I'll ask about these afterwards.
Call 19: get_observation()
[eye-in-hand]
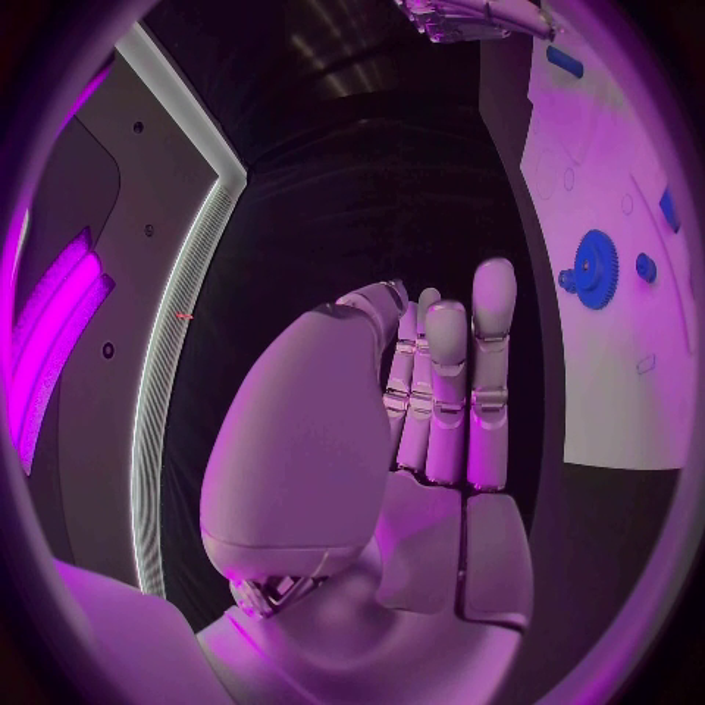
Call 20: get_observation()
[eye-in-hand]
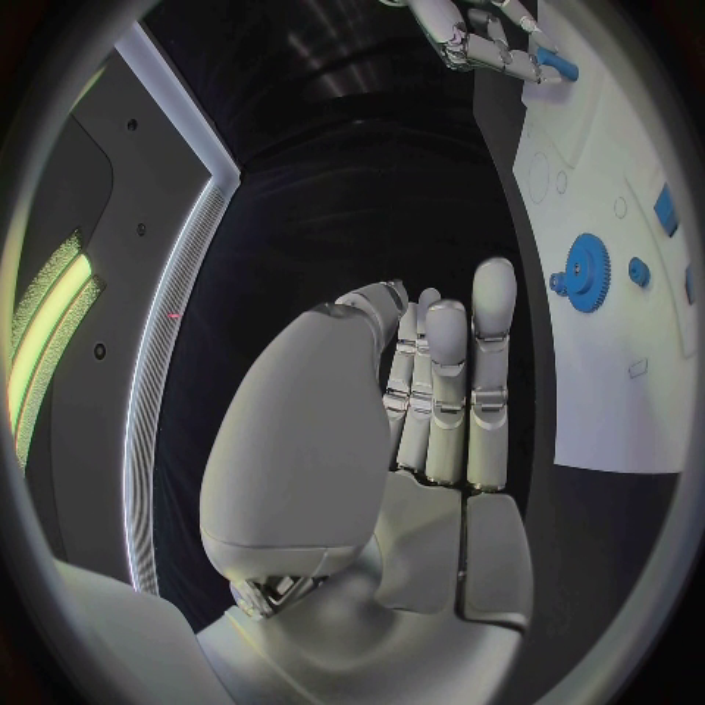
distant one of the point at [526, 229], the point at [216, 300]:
point at [216, 300]
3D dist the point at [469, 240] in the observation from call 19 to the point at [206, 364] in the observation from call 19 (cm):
133.6
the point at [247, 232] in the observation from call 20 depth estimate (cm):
102.9
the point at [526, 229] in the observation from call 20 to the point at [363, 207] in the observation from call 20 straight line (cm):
69.6
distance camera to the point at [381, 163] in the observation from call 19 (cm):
82.2
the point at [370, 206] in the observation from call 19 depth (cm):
78.3
